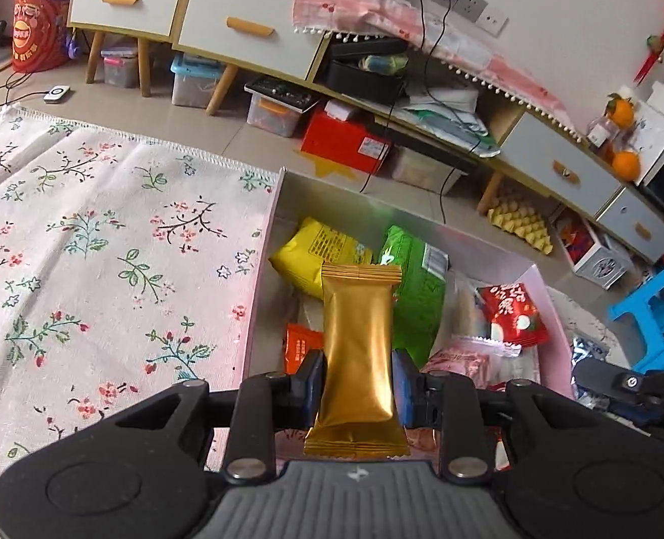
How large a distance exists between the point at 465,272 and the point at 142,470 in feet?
1.049

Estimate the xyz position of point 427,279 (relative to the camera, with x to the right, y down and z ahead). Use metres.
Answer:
(0.063, 0.007, 0.242)

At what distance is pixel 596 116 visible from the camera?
959 mm

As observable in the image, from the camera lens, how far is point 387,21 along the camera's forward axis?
29.16 inches

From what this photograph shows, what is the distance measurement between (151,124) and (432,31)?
754 mm

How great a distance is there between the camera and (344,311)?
0.518 ft

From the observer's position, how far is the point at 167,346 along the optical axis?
19.3cm

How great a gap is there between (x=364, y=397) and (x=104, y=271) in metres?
0.176

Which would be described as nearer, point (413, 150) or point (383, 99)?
point (383, 99)

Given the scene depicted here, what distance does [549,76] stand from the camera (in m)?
0.993

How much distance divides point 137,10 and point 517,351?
1.089 m

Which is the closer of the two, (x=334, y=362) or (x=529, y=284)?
(x=334, y=362)

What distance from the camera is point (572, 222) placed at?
1261mm

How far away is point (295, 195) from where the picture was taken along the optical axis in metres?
0.271

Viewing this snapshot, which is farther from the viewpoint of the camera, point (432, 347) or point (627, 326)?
point (627, 326)

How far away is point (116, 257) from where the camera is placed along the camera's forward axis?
0.702ft

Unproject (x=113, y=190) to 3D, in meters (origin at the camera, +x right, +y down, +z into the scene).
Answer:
(-0.166, -0.059, 0.245)

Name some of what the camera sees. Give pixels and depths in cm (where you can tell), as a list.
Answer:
- green bag (418, 292): 22.9 cm
- floral cloth (83, 257): 20.3 cm
- gold snack packet (358, 353): 14.5 cm
- orange pack (302, 350)
- yellow bag (317, 257)
- red box (347, 144): 97.9 cm
